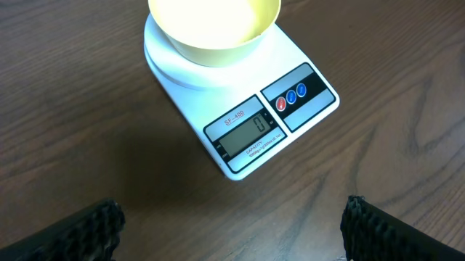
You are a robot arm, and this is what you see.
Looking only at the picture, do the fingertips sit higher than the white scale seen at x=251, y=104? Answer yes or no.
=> no
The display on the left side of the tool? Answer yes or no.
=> no
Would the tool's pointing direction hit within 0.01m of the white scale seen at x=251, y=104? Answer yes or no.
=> no
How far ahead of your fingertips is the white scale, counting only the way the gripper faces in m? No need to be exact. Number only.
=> 0.16
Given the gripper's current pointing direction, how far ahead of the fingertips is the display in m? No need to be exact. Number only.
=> 0.14
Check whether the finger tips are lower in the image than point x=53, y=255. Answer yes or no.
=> no
